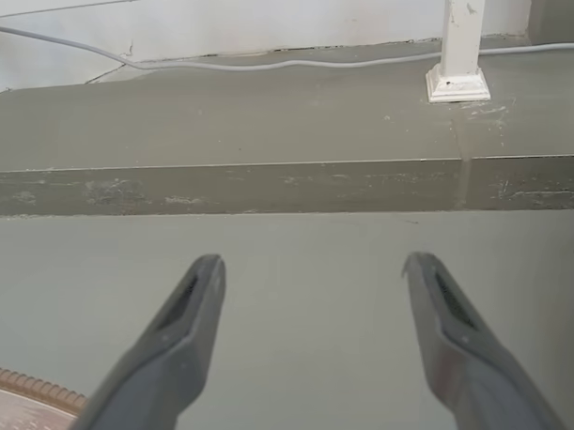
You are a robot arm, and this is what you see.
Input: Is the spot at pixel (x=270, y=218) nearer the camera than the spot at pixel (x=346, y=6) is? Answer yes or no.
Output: Yes.
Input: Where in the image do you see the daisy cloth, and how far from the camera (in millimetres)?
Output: Not in this picture.
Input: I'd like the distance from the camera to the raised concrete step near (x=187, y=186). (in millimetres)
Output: Approximately 567 mm.
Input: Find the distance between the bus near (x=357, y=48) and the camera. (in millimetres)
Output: Can't see any bus.
